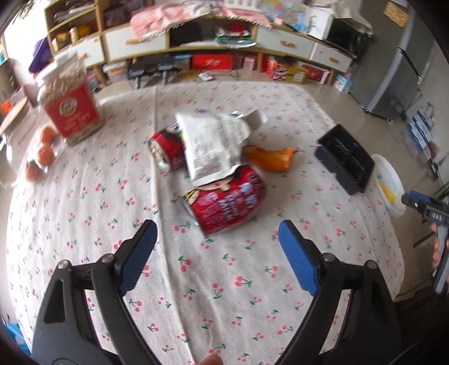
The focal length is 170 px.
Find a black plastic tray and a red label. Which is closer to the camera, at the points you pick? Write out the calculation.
Black plastic tray: pixel (340, 154), depth ≈ 25.0 cm
Red label: pixel (222, 204), depth ≈ 15.9 cm
Depths: 15.9 < 25.0
Closer to the camera: red label
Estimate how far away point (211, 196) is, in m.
0.162
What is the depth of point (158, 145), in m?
0.185
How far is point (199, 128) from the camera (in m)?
0.186
